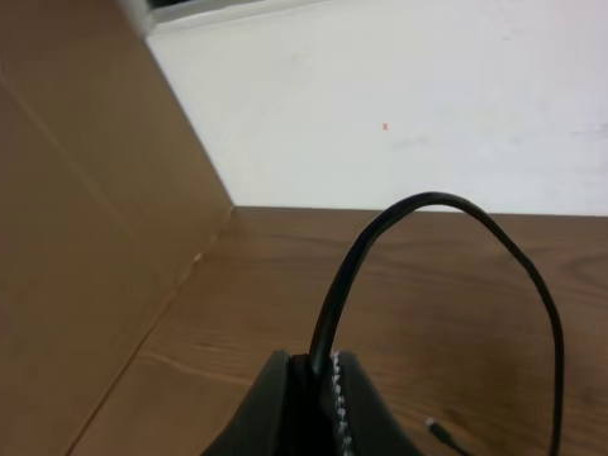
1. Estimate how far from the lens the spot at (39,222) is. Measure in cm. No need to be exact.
The depth of the spot at (39,222) is 52 cm.
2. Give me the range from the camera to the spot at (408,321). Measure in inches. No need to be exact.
The spot at (408,321) appears at a camera distance of 22 in.
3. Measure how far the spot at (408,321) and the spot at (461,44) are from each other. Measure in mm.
Straight-line distance, the spot at (408,321) to the spot at (461,44): 359 mm.
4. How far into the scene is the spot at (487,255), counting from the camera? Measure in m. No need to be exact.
The camera sees the spot at (487,255) at a depth of 0.60 m.
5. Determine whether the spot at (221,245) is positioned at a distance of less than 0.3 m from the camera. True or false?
False.
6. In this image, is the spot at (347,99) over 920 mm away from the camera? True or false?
False.
